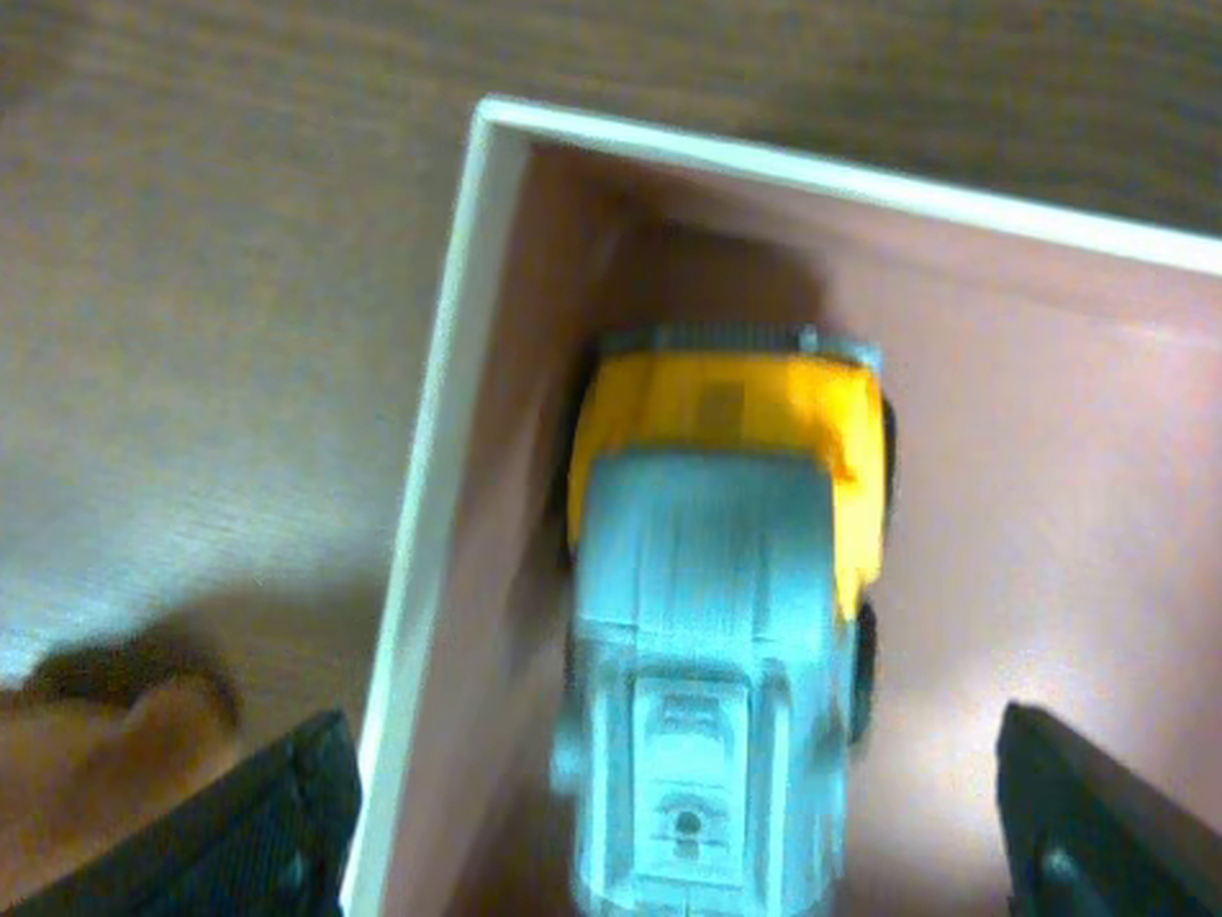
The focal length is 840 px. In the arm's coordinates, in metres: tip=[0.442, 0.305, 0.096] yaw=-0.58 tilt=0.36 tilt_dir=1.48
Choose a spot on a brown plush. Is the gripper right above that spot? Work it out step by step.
Brown plush: pixel (65, 753)
Spot straight below the gripper: (692, 655)
Error right in the image ~ -0.155 m
Error up in the image ~ -0.049 m
Image right, in the arm's axes = (cos(yaw), sin(yaw)) = (cos(-0.58), sin(-0.58)) = (0.836, -0.548)
Image up, in the arm's axes = (-sin(yaw), cos(yaw)) = (0.548, 0.836)
Move = error right * image right + error up * image up = -0.155 * (0.836, -0.548) + (-0.049) * (0.548, 0.836) = (-0.156, 0.044) m
New position = tip + move = (0.442, 0.305) + (-0.156, 0.044) = (0.286, 0.349) m
Length of the move = sqrt((-0.156)**2 + 0.044**2) = 0.162 m
Lined up (within 0.02 m)? 0.162 >= 0.02, so no
